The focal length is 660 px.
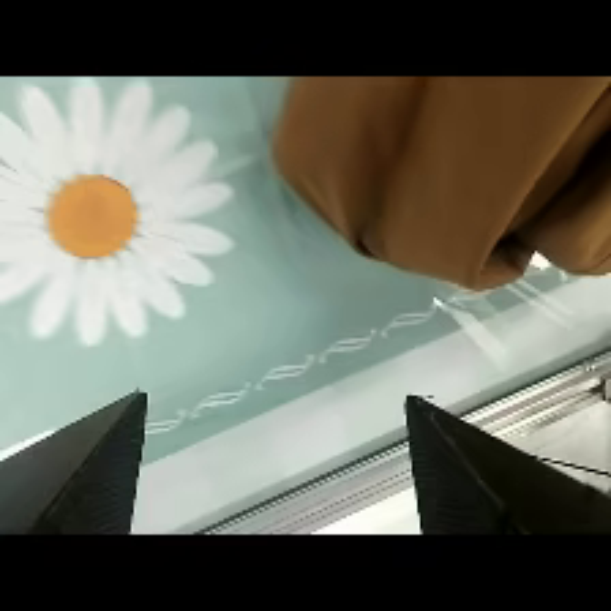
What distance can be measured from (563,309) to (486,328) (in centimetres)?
4.8

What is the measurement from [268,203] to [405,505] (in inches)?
8.02

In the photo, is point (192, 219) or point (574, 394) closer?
point (192, 219)

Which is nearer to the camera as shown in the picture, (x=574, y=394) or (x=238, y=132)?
(x=238, y=132)

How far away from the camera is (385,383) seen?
1.170ft

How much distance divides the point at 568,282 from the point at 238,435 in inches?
7.86

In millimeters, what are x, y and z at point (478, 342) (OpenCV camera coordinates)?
(107, 14, 363)

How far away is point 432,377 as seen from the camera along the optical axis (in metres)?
0.364

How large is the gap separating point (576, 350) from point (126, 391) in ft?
0.843

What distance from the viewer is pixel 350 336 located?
1.110 ft

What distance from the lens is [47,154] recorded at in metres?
0.269

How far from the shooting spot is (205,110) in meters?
0.281

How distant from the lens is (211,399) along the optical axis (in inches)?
13.04

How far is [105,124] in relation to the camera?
27.2cm

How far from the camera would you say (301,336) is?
33.0cm

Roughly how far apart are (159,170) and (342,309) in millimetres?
113

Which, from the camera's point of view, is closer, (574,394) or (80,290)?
(80,290)

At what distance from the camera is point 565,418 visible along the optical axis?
398 millimetres

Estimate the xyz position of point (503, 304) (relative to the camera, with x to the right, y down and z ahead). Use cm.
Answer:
(11.9, -0.7, 35.7)

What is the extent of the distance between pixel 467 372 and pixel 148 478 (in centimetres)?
18.4

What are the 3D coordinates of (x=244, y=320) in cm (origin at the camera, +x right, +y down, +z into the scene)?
(-2.0, 0.2, 31.9)
